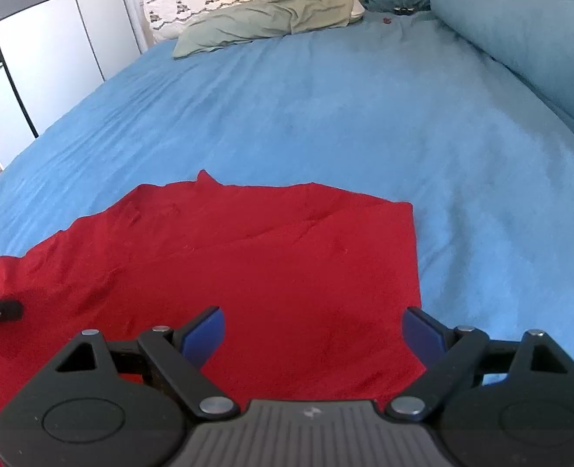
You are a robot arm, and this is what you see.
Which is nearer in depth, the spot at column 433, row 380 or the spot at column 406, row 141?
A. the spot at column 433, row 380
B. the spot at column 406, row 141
A.
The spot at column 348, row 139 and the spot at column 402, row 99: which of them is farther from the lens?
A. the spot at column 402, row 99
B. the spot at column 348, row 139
A.
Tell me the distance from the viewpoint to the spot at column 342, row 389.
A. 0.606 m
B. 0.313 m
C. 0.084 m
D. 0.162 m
D.
